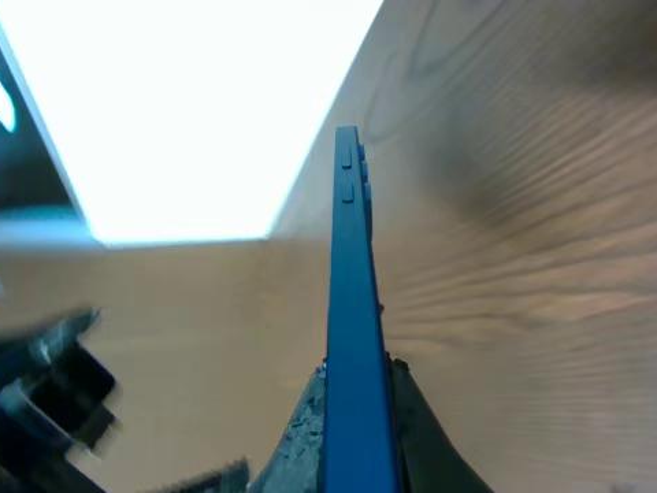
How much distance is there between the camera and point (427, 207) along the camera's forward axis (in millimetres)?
393

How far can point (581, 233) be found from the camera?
243 mm

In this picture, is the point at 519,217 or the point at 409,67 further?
the point at 409,67

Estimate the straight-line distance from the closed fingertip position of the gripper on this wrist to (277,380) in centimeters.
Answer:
93.7

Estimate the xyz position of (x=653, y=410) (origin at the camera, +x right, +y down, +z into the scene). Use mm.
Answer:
(159, 80, 208)

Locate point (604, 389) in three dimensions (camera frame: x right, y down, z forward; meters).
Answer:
(0.150, 0.078, 0.234)

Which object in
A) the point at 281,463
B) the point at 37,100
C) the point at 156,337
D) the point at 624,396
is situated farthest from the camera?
the point at 156,337

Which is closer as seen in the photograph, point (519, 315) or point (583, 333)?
point (583, 333)

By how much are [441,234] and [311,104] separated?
0.308m

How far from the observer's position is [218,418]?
36.66 inches

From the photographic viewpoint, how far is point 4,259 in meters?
0.899

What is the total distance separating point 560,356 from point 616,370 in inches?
1.45

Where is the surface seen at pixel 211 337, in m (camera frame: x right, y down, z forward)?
(-0.252, 0.198, 0.978)

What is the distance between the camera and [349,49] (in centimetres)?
50.6

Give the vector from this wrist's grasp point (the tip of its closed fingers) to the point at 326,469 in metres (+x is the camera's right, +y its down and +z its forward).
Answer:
(-0.005, -0.003, -0.032)

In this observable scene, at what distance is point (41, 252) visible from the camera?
3.020ft

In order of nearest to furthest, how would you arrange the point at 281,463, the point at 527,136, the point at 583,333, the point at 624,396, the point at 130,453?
the point at 281,463
the point at 624,396
the point at 583,333
the point at 527,136
the point at 130,453

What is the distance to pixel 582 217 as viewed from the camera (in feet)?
0.792

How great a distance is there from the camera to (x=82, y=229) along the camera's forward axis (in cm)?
89.8

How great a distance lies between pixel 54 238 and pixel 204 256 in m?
0.293

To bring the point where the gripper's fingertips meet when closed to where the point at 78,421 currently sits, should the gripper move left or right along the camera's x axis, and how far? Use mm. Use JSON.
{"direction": "left", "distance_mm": 140}

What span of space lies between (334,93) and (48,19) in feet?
1.025

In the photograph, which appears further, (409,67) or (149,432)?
(149,432)

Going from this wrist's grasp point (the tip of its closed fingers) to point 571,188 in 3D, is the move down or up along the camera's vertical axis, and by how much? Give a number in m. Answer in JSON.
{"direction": "up", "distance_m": 0.068}

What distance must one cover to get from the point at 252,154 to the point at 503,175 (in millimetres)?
471

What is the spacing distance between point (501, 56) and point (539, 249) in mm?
134

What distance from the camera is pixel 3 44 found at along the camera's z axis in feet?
1.447
